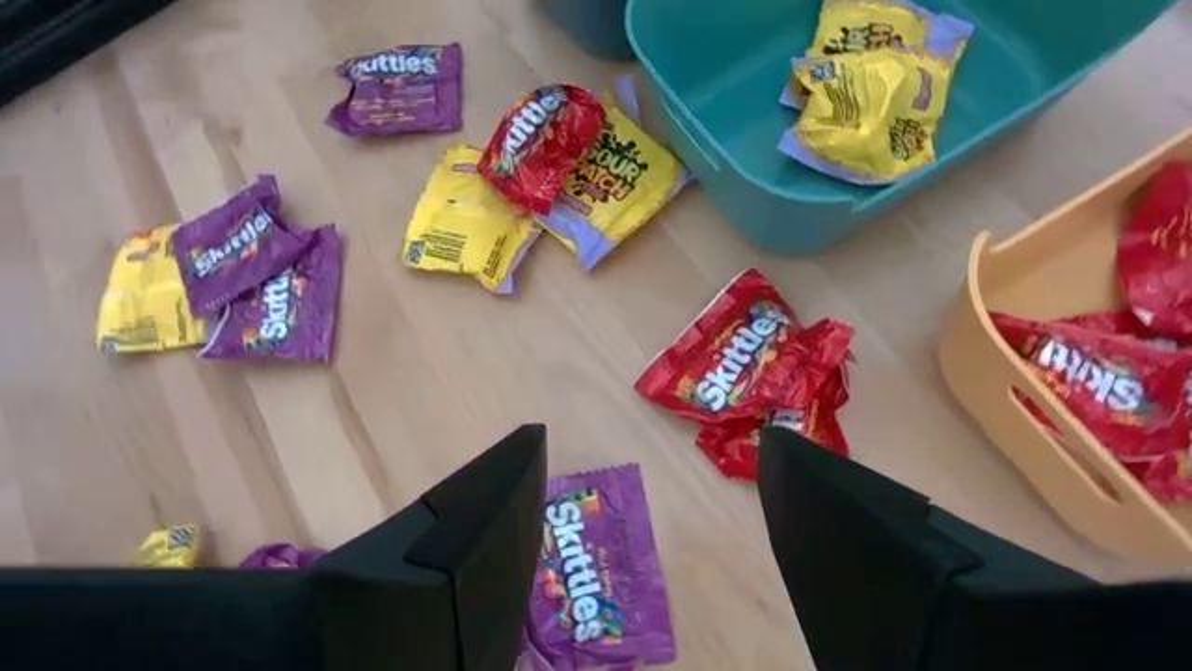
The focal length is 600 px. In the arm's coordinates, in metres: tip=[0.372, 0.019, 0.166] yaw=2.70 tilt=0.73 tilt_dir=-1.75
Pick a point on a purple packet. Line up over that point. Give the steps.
Purple packet: pixel (596, 558)
Where the gripper would land: (706, 510)
Gap right in the picture ≈ -0.047 m
Gap up in the picture ≈ -0.020 m
Picture right, in the arm's axes = (cos(yaw), sin(yaw)) = (cos(2.70), sin(2.70)) = (-0.904, 0.427)
Picture up, in the arm's axes = (-sin(yaw), cos(yaw)) = (-0.427, -0.904)
Move = gap right × picture right + gap up × picture up = -0.047 × (-0.904, 0.427) + (-0.020) × (-0.427, -0.904) = (0.051, -0.002) m
Goal = tip + move = (0.372, 0.019) + (0.051, -0.002) = (0.423, 0.017) m
Distance to move = √(0.051² + (-0.002)²) = 0.051 m
Lined up to begin with (within 0.02 m)? 0.051 ≥ 0.02, so no
